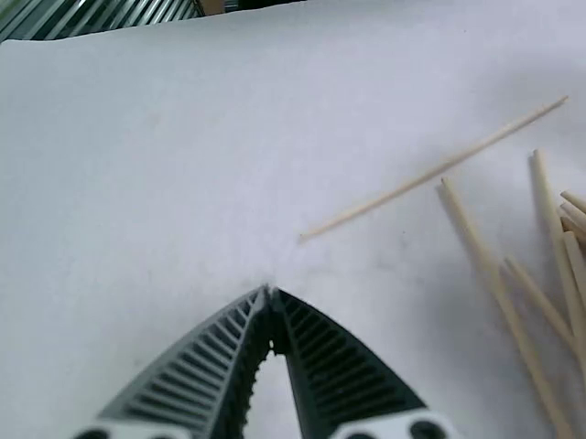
pixel x=103, y=305 distance from viewpoint	9.4 inches
pixel x=544, y=210 or pixel x=545, y=302 in front	pixel x=545, y=302
depth of pixel x=327, y=240	9.1 inches
depth of pixel x=285, y=73	13.1 inches
pixel x=123, y=164 behind pixel x=489, y=347 (depth)	5.0 inches
